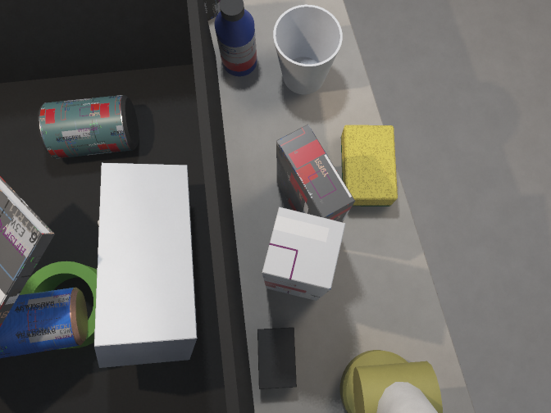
Guess how far the point at (345, 104) is from the lens.
[1] 0.753 m
[2] 4.487 m
[3] 2.475 m
[4] 1.365 m
1
Need depth of the can seen at (88, 126) from the camera.
[1] 0.666 m
[2] 0.349 m
1
How far from the box seen at (311, 177) is the can seen at (88, 126)?
[1] 0.207 m
[2] 0.307 m
2
If you measured from the camera, would the box seen at (311, 177) or the point at (144, 392) be closer?
[1] the point at (144, 392)
[2] the box seen at (311, 177)
2
I'd like the distance from the camera to the point at (439, 31).
[1] 0.958 m
[2] 1.555 m
2
